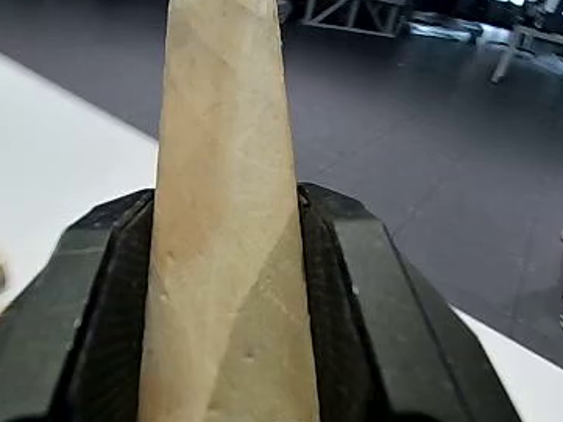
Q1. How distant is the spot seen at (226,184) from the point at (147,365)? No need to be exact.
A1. 0.03 m

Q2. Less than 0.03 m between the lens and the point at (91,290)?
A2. no

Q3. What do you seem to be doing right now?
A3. Gripping a long tan bar

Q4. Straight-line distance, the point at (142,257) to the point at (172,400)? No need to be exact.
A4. 0.02 m

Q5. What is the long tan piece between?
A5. Your two gripper fingers

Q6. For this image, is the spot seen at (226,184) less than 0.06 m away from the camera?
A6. no

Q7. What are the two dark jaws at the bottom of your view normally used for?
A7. Grasping and holding objects

